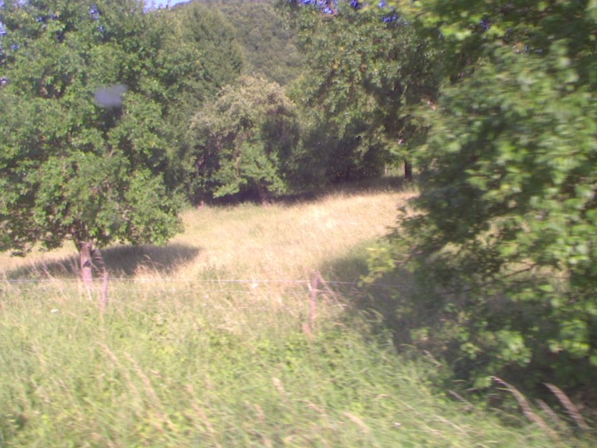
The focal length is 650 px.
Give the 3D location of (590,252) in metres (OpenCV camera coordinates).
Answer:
(1.85, 0.17, 4.26)

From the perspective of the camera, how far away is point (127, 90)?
605 inches

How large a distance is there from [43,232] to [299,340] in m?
12.0

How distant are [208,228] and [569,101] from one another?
3022 cm

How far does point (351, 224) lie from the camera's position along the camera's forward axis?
80.9 ft

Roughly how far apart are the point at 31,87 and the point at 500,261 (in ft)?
36.4

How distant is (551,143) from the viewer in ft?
12.1

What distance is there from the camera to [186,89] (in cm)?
1643

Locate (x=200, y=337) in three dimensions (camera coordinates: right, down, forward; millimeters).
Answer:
(-1127, 1244, 7417)

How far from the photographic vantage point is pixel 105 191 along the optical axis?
542 inches

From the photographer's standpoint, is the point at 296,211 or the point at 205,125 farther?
the point at 205,125

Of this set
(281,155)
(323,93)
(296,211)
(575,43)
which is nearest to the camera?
(575,43)

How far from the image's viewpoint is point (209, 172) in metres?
41.7

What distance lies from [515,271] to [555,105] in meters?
2.86

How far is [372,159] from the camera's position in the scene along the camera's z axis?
48.6 m

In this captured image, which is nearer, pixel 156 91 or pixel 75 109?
pixel 75 109

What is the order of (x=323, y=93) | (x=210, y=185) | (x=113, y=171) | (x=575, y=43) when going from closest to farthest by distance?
1. (x=575, y=43)
2. (x=113, y=171)
3. (x=323, y=93)
4. (x=210, y=185)

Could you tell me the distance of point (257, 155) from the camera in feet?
120

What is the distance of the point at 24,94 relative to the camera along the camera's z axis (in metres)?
15.3

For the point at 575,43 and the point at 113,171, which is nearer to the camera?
the point at 575,43

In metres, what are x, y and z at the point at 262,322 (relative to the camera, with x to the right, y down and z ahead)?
(-0.45, 1.15, 7.94)

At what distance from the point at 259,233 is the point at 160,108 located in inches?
530

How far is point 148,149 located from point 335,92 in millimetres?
12087
